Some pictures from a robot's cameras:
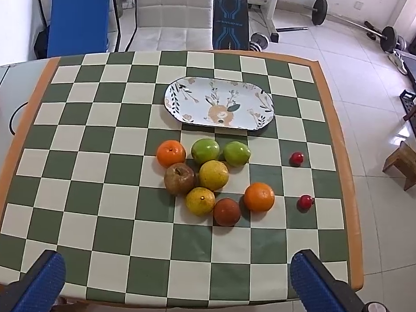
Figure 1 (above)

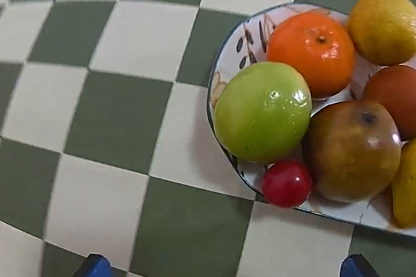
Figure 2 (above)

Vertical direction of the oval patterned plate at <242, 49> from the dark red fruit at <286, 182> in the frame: up
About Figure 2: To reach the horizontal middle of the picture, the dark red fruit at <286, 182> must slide left.
